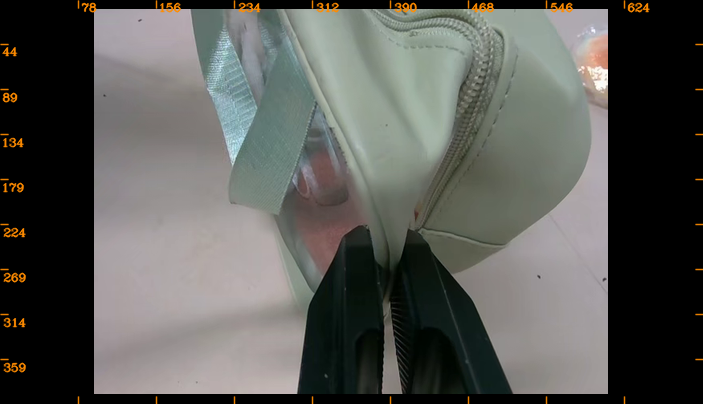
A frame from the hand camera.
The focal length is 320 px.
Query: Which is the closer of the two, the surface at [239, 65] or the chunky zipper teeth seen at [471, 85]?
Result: chunky zipper teeth seen at [471, 85]
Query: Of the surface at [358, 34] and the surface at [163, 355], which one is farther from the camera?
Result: surface at [163, 355]
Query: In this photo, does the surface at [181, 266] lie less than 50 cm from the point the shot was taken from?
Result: Yes
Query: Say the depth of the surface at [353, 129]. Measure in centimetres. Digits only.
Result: 7.4
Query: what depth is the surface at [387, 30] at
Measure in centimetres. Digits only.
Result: 8.5
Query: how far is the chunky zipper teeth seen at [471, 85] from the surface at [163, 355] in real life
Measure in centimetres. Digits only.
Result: 19.0
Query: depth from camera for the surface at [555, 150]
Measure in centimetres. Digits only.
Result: 9.4
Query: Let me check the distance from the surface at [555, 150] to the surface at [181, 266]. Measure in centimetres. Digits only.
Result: 19.6
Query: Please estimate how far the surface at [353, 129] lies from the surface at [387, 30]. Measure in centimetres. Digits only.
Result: 3.3
